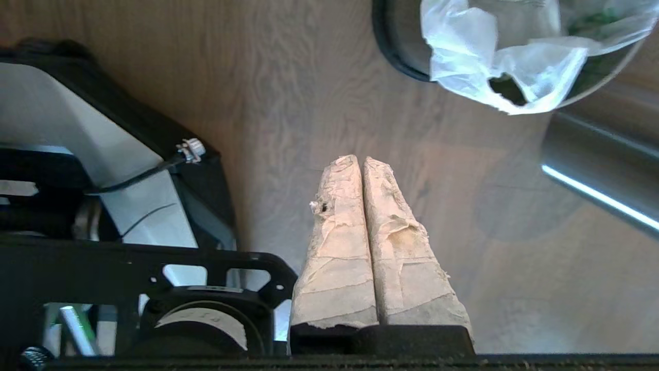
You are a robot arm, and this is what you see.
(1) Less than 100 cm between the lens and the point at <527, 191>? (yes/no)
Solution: yes
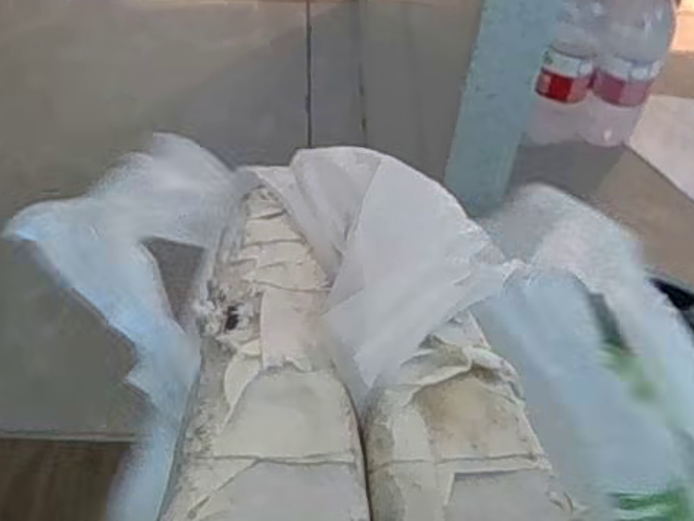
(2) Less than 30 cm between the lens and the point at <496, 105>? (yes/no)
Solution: no
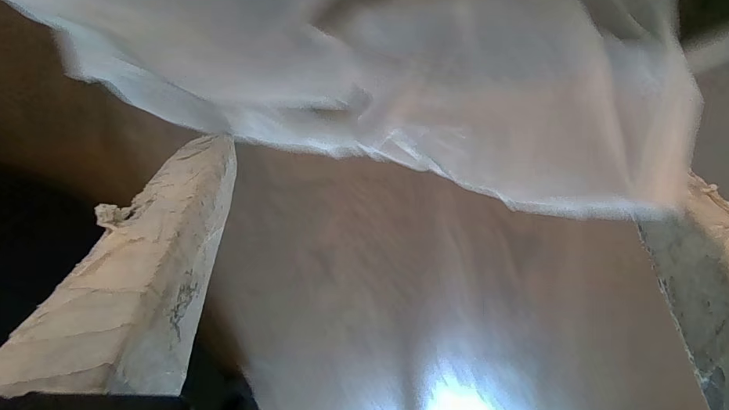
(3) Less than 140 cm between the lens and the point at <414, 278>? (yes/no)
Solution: yes
